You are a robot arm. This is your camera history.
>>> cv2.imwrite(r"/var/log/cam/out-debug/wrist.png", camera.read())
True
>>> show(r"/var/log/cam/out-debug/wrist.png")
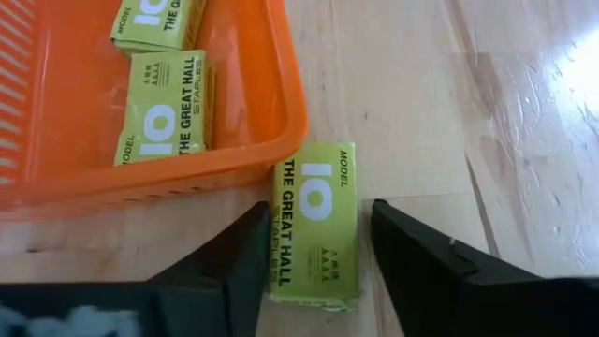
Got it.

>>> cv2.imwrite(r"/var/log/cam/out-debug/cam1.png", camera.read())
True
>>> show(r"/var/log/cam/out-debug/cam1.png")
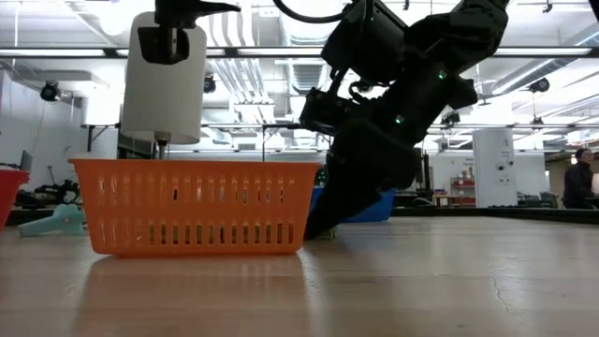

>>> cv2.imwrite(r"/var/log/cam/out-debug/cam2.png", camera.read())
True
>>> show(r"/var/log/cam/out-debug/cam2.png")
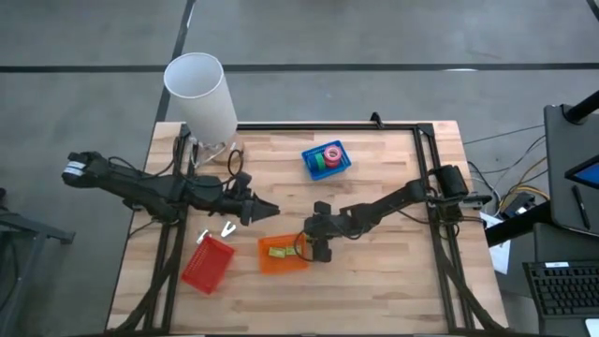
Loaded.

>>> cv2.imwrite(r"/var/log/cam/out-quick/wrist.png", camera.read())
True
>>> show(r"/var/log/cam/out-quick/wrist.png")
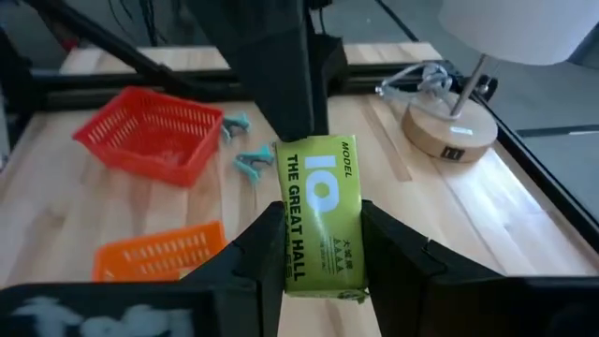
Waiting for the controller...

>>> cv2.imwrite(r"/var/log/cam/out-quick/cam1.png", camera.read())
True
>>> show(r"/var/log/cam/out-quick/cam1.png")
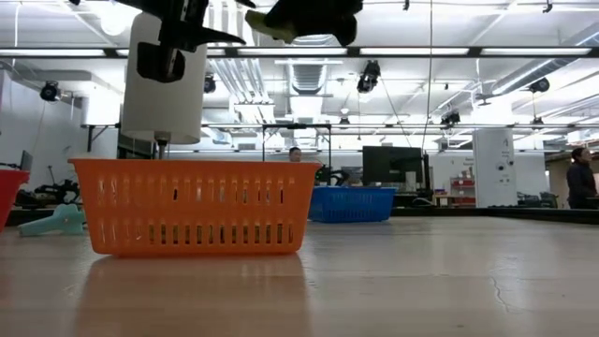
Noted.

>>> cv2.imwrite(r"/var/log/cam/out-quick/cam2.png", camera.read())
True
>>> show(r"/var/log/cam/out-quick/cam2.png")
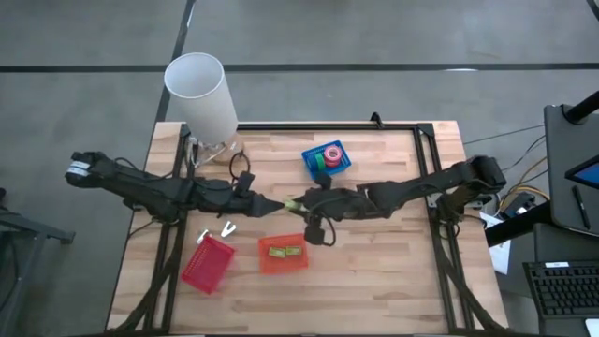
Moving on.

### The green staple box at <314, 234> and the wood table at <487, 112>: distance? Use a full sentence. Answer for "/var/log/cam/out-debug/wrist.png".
The wood table at <487, 112> lies at a distance from the green staple box at <314, 234> of about 9.2 cm.

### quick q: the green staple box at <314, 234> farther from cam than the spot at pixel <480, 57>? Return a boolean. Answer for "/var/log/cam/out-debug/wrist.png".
false

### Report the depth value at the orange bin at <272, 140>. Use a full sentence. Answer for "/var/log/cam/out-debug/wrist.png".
The camera is separated from the orange bin at <272, 140> by 6.4 cm.

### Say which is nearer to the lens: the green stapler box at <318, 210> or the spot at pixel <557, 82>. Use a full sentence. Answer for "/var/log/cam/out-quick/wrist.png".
Of the two, the green stapler box at <318, 210> and the spot at pixel <557, 82>, the one nearest the camera is the green stapler box at <318, 210>.

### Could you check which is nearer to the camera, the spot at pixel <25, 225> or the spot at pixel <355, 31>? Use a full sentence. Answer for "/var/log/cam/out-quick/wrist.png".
Of the spot at pixel <25, 225> and the spot at pixel <355, 31>, the one in front from the camera's view is the spot at pixel <25, 225>.

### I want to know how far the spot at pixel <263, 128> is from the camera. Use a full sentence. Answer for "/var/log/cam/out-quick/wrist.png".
The photo places the spot at pixel <263, 128> at a depth of 47.9 cm.

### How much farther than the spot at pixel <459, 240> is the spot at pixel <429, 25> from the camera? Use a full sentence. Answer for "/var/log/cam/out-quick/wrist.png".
The depth gap between the spot at pixel <459, 240> and the farther spot at pixel <429, 25> is 229.9 cm.

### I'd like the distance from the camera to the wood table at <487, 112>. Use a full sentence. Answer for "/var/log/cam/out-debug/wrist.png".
The z-distance from the camera to the wood table at <487, 112> is 12.7 cm.

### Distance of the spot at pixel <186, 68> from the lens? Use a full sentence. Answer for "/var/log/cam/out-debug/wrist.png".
The spot at pixel <186, 68> appears at a camera distance of 11.4 cm.

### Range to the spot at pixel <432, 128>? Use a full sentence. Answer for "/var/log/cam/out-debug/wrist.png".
The distance between the lens and the spot at pixel <432, 128> is 12.4 cm.

